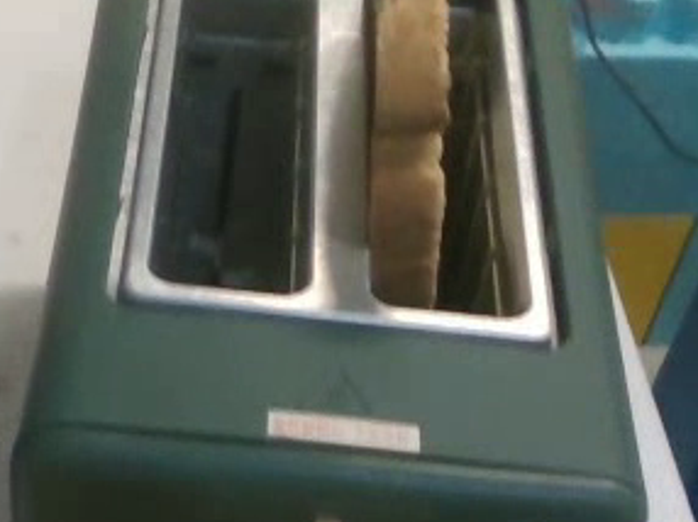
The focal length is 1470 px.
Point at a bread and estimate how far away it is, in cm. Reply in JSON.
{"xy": [406, 89], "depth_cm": 30.2}
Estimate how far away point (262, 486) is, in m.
0.285
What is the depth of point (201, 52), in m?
0.411
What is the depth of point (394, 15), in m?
0.301
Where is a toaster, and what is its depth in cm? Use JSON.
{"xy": [145, 484], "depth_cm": 28.6}
